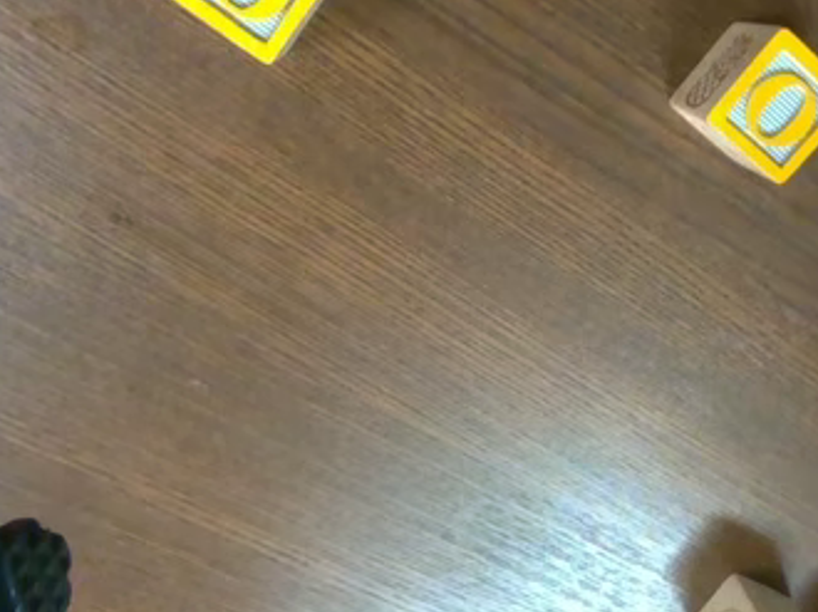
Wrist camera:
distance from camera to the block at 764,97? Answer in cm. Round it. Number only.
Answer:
21
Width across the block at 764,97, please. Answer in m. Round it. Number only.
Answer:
0.04
